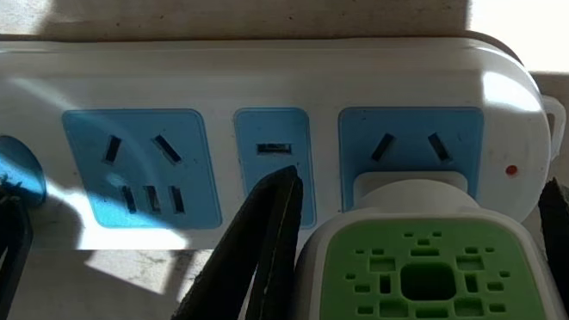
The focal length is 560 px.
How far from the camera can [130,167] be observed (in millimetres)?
166

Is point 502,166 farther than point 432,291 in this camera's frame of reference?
Yes

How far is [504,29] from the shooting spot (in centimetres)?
16.2

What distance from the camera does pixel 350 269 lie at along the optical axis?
0.09 metres

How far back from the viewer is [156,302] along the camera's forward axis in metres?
0.23

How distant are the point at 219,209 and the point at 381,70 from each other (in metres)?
0.06

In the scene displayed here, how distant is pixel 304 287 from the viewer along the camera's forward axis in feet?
0.29

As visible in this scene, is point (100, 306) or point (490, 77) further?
point (100, 306)

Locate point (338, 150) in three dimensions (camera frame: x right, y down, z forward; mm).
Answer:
(15, -2, 151)

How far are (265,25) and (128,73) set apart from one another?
4.3 centimetres

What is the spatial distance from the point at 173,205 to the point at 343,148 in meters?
0.05

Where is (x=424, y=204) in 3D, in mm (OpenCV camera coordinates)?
(28, 9, 107)

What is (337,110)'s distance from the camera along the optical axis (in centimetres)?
14.8

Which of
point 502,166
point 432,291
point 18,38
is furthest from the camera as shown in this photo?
point 18,38

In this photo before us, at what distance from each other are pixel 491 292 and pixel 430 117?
70 mm

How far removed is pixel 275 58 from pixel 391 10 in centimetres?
3.8

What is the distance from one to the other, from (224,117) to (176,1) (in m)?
0.04

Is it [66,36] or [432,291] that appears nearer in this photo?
[432,291]

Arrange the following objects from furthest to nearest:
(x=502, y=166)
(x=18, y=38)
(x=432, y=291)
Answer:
(x=18, y=38), (x=502, y=166), (x=432, y=291)

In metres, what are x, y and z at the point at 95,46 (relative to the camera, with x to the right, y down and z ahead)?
(-0.054, -0.033, 0.176)

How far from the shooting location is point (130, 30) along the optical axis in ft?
0.60

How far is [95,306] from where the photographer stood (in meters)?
0.23

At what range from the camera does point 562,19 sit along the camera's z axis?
15.8 cm
